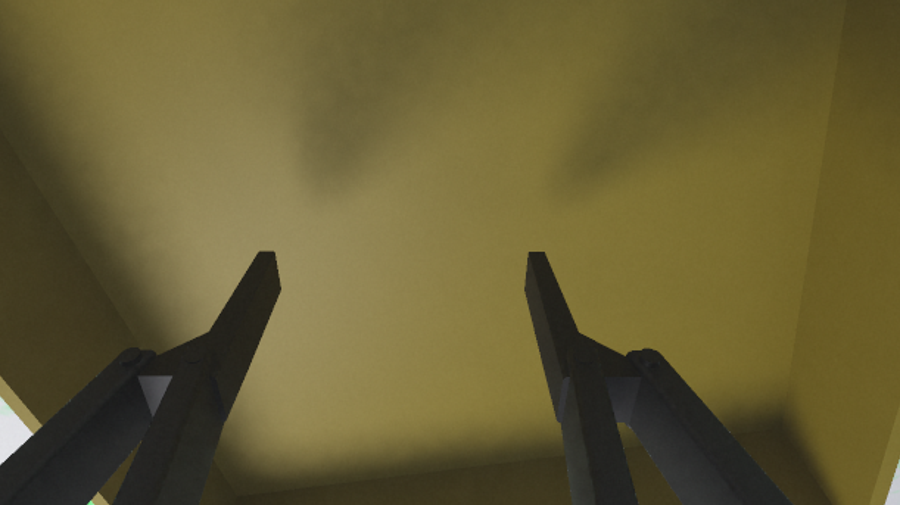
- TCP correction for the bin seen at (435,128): 0.4 inches right / 1.5 inches up
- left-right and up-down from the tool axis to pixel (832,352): 6.1 inches right / 1.6 inches down
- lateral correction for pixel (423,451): 0.2 inches right
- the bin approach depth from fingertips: 1.1 inches
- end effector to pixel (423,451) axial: 1.1 inches
